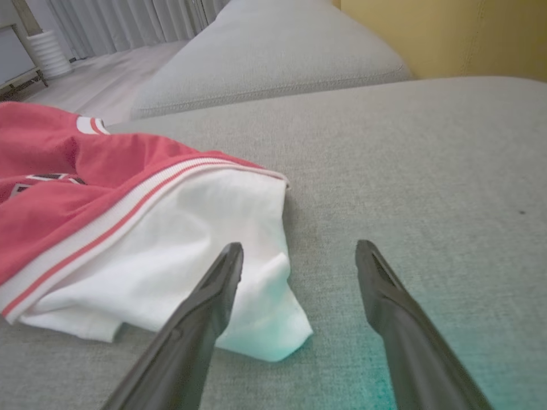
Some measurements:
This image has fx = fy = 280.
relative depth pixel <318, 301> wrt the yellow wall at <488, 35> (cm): -29
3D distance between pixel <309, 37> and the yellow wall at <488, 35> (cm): 34
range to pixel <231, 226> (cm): 14
